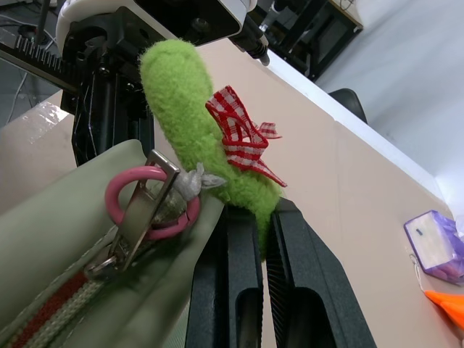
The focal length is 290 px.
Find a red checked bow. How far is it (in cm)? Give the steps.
Pixel: (243, 138)
Endpoints: (229, 86), (265, 176)
Span in the image = sqrt((265 - 229)^2 + (176 - 86)^2) = 97 px
True span ≈ 2.6 cm
Distance = focal length * true span / span in the image = 290 * 2.6 / 97 = 7.8 cm
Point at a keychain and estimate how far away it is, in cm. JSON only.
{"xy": [190, 122], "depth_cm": 7.5}
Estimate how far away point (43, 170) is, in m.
0.241
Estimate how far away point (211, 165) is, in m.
0.077
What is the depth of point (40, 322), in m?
0.073
